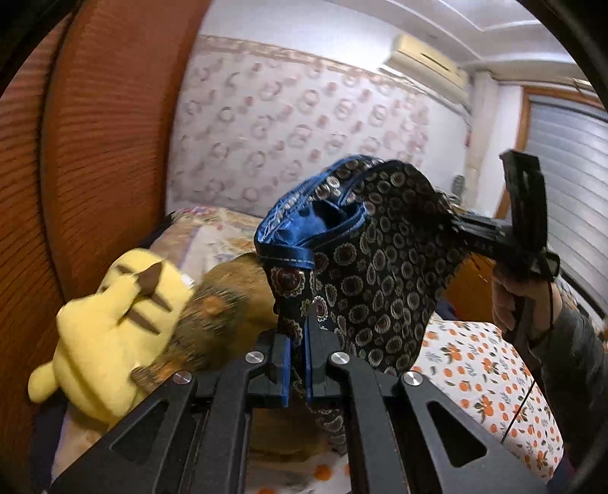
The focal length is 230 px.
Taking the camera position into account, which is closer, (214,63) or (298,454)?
(298,454)

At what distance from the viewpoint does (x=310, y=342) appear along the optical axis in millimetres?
89

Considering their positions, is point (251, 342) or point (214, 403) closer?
point (214, 403)

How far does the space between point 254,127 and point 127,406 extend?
1827mm

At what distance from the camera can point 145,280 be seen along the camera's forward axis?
0.352 meters

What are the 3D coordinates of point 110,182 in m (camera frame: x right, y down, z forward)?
(-0.583, -0.227, 0.526)

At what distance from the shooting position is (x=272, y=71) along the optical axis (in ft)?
4.541

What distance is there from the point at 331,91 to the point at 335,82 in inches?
3.41

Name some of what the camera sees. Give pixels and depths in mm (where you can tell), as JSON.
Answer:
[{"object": "orange-print bedsheet", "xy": [486, 376]}, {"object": "yellow plush toy", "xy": [114, 327], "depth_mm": 271}]

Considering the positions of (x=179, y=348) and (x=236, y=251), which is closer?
(x=179, y=348)

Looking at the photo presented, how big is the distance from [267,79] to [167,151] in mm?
1098

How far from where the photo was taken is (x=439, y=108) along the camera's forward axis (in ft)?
5.122

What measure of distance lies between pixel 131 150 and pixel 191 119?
1162mm

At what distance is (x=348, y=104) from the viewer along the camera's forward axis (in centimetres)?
156.7

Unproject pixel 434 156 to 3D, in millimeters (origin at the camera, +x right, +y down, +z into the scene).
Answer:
(1268, -923, 1780)

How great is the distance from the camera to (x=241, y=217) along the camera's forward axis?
1.228 metres

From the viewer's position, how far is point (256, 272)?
0.299 m

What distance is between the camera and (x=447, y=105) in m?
1.539
